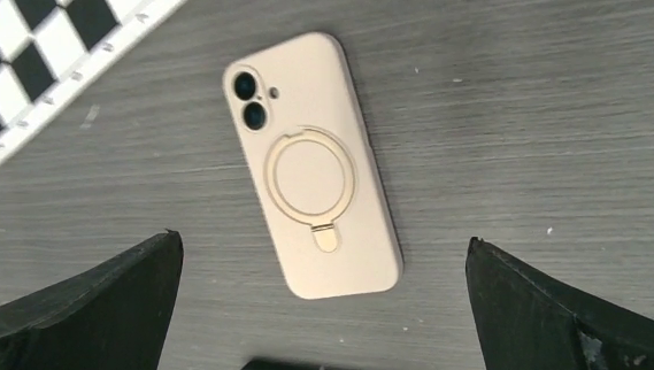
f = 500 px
Q: Distance from camera: which is greater, the spot at (x=151, y=102) or the spot at (x=563, y=183)?
A: the spot at (x=151, y=102)
Q: How much distance lies between the spot at (x=151, y=102) and the spot at (x=290, y=61), point to point? A rough figure will do. Say it as you would aloud.
A: eleven centimetres
Q: From this vantage point, how far off is the spot at (x=325, y=66)? A rough figure will do. Say it as you would aloud.
A: twenty-seven centimetres
Q: Need depth of the spot at (x=290, y=61) from the camera. A rough figure will do. Say it as you would aloud.
A: twenty-eight centimetres
Q: Is it more than 20 centimetres from the camera to the spot at (x=397, y=164)?
A: yes
